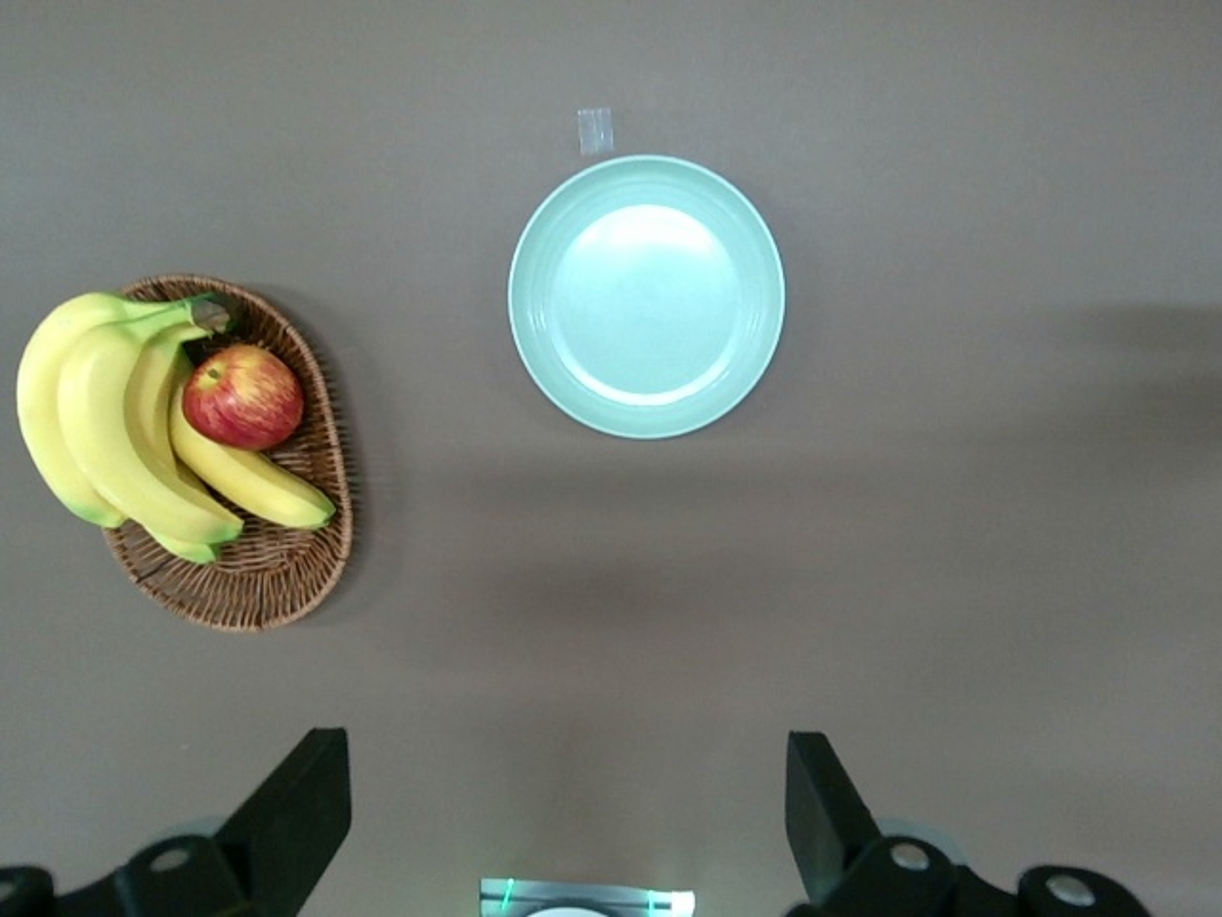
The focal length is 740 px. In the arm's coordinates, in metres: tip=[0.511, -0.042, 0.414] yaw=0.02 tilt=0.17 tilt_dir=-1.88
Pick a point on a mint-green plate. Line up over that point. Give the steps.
Mint-green plate: at (646, 277)
Spot straight below the gripper: (633, 415)
Offset right in the image ≈ 0.010 m
Offset up in the image ≈ 0.099 m
Image right, in the arm's axes = (cos(yaw), sin(yaw)) = (cos(0.02), sin(0.02)) = (1.000, 0.020)
Image up, in the arm's axes = (-sin(yaw), cos(yaw)) = (-0.020, 1.000)
Move = offset right × image right + offset up × image up = 0.010 × (1.000, 0.020) + 0.099 × (-0.020, 1.000) = (0.008, 0.099) m
Target = tip + move = (0.511, -0.042) + (0.008, 0.099) = (0.519, 0.057) m
Distance to move = √(0.008² + 0.099²) = 0.099 m
Lined up already (within 0.02 m)? 0.099 ≥ 0.02, so no
